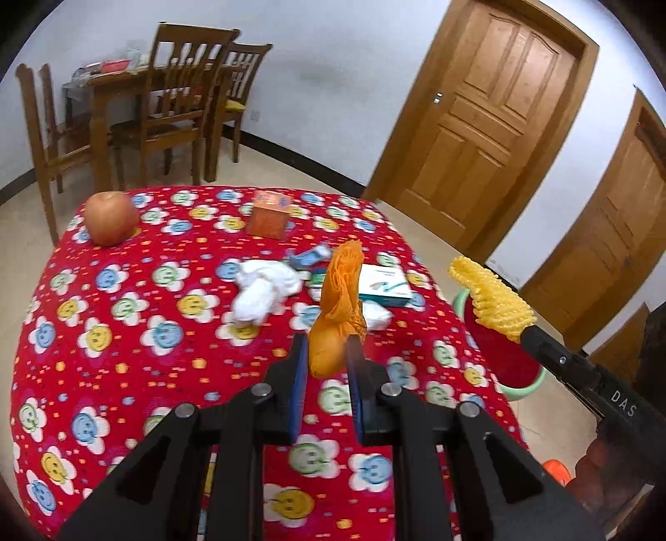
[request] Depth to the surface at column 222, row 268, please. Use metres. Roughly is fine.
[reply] ~0.26 m
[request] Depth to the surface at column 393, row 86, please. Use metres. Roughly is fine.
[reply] ~1.24 m
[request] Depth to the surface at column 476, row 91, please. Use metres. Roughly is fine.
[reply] ~1.15 m
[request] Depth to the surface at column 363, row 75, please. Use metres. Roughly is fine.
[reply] ~1.27 m
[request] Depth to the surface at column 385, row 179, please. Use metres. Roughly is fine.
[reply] ~1.68 m
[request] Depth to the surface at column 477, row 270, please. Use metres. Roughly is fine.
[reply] ~0.18 m
